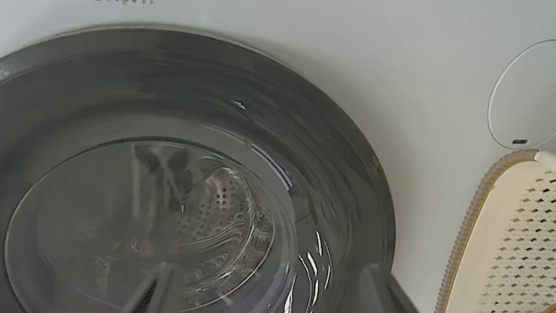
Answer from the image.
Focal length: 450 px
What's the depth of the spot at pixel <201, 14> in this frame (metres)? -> approx. 0.369 m
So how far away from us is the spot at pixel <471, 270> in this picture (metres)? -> approx. 0.496 m
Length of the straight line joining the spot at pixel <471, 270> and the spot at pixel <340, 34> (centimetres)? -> approx. 29.2 cm
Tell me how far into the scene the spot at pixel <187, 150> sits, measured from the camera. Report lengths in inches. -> approx. 17.6 in
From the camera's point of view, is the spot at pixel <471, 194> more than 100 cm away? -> no
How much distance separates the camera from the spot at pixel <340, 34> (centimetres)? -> approx. 39.9 cm
